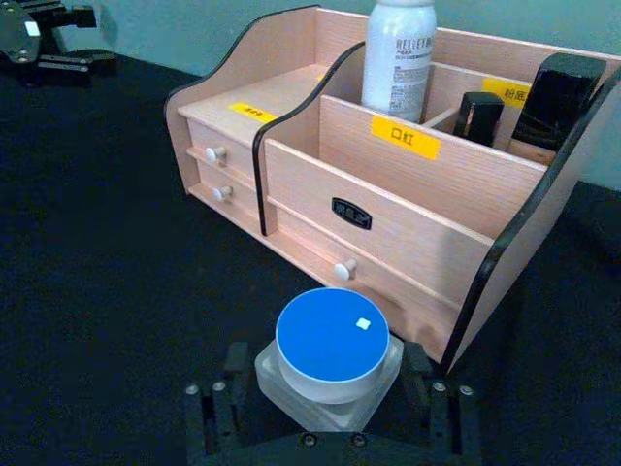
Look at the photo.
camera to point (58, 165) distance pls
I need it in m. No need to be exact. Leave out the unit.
0.42
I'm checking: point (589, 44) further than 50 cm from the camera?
Nope
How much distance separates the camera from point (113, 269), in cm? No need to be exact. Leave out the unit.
29
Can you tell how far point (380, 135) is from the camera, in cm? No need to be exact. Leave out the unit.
26
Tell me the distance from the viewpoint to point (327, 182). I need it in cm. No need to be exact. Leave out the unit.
23
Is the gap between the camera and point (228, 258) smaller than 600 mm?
Yep
